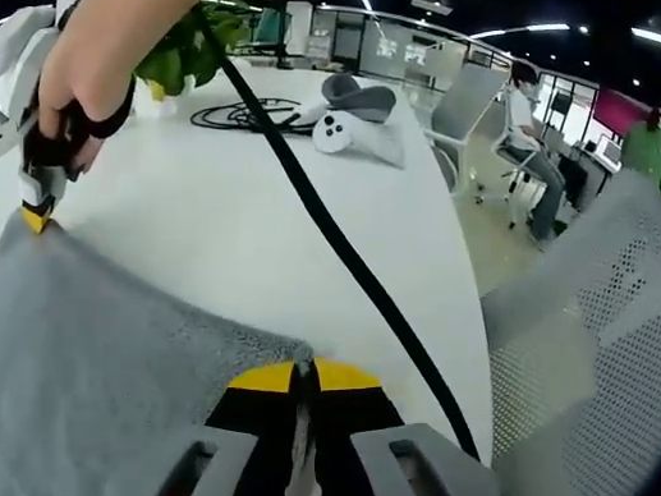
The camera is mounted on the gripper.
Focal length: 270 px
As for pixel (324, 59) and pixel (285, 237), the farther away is pixel (324, 59).
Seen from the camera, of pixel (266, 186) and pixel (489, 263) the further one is pixel (489, 263).
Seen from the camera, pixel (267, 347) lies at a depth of 14 cm.
